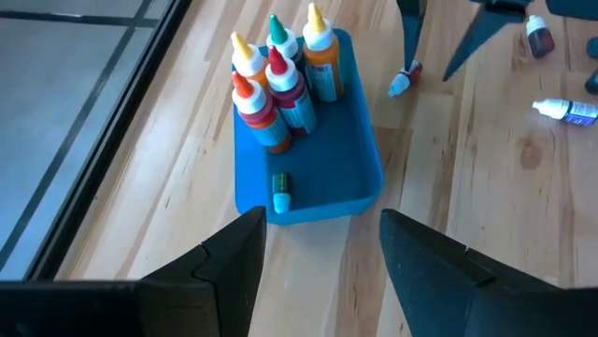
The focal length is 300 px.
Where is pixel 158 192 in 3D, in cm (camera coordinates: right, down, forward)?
(-17.1, 2.6, 36.1)

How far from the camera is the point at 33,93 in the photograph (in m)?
1.846

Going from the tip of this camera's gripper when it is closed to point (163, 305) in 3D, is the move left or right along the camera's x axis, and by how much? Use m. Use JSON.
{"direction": "left", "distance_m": 0.028}

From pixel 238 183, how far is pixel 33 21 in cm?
285.0

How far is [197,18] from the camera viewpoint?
0.459 metres

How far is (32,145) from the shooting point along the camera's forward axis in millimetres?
1676

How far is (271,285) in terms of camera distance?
0.966ft

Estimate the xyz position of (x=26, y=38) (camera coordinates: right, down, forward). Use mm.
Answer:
(-1899, -914, 2076)

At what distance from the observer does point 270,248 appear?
1.009ft

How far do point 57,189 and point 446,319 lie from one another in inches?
75.89

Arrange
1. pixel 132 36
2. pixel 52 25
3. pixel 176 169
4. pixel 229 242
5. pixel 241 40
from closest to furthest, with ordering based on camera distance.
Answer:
pixel 229 242 < pixel 241 40 < pixel 176 169 < pixel 132 36 < pixel 52 25

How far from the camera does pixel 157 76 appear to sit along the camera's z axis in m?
0.432

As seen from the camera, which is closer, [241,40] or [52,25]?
[241,40]

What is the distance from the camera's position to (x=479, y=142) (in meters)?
0.300

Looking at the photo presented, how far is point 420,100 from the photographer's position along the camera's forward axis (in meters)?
0.330

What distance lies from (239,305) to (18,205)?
2.053 m

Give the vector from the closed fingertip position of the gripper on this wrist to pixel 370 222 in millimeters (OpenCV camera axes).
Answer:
(58, 31, 186)

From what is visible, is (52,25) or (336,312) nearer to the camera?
(336,312)

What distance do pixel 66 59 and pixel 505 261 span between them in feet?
8.080

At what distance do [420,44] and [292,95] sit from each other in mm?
188

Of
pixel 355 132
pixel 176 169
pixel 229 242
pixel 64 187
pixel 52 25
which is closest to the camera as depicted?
pixel 229 242

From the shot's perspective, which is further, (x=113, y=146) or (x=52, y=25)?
(x=52, y=25)

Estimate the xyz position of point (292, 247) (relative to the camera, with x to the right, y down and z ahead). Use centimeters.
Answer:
(-0.8, 7.6, 30.3)

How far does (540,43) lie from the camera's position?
0.308 metres

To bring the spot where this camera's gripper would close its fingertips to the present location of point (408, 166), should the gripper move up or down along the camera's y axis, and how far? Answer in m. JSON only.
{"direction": "up", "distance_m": 0.024}

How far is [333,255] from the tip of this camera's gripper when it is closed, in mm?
194

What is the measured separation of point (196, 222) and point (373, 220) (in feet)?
0.627
